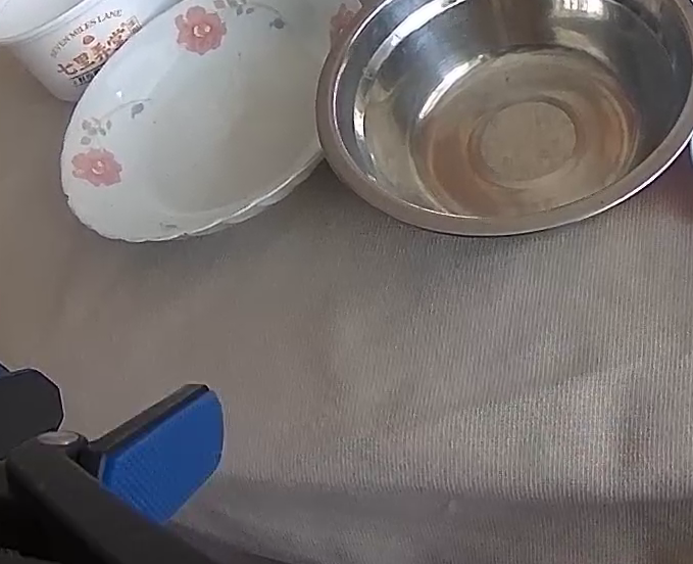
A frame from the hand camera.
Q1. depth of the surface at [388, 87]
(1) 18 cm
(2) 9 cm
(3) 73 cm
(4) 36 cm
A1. 4

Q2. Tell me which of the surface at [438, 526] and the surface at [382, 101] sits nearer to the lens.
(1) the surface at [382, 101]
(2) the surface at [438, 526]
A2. 2

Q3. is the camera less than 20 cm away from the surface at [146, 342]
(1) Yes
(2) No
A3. 2

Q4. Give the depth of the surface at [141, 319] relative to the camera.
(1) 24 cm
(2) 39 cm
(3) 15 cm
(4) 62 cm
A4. 2

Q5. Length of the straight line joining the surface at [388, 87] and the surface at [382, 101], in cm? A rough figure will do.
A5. 1 cm

